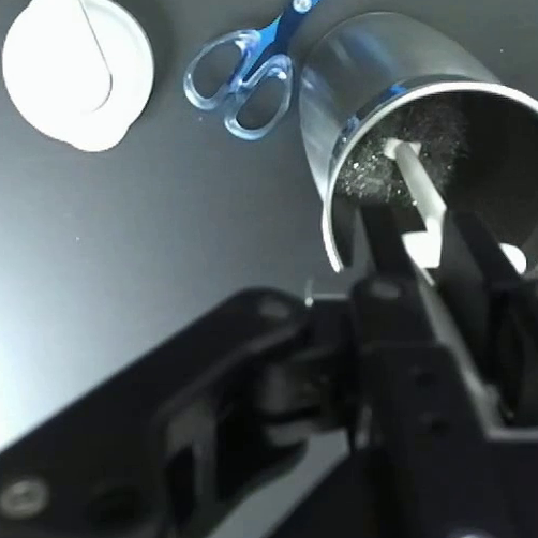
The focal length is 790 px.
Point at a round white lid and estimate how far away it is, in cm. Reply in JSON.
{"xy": [75, 51], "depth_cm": 45.3}
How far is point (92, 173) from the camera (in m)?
0.488
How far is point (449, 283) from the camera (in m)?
0.162
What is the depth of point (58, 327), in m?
0.516
